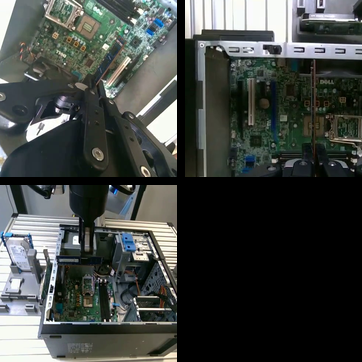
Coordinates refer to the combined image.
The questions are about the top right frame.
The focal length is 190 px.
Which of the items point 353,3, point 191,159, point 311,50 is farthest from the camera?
point 353,3

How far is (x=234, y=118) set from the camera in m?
0.379

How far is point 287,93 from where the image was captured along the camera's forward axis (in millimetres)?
366

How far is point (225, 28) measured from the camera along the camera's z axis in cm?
38.4

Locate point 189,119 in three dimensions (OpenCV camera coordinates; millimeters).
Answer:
(-91, 34, 222)

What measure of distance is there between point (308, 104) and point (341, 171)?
0.855ft

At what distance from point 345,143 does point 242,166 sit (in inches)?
8.03

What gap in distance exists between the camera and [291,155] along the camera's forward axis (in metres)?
0.365

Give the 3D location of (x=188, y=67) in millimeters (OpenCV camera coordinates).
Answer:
(-89, -23, 219)

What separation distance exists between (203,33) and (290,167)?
201mm

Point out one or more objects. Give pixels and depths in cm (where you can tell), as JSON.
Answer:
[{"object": "ram", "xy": [312, 97]}, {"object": "motherboard", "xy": [290, 112], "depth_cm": 36.7}]

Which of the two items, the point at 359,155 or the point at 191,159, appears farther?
the point at 359,155

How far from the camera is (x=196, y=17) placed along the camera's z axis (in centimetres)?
38.9

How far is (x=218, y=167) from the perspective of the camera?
1.080 ft

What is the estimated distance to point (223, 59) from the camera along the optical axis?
34.9cm

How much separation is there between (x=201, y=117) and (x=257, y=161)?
0.193m

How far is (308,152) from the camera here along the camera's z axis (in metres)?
0.139

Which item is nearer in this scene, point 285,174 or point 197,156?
point 285,174
